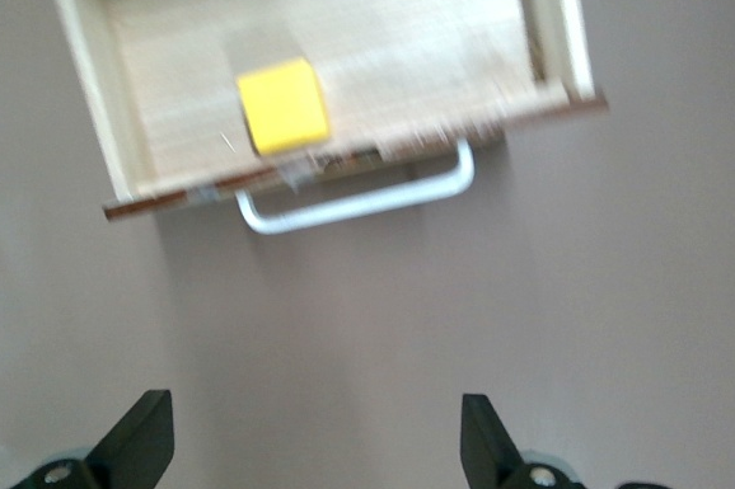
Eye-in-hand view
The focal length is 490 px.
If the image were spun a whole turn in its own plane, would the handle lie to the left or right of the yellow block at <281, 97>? right
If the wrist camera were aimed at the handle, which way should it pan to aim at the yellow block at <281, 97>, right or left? left
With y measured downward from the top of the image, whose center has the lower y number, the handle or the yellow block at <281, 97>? the yellow block
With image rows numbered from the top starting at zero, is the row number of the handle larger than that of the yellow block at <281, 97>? yes
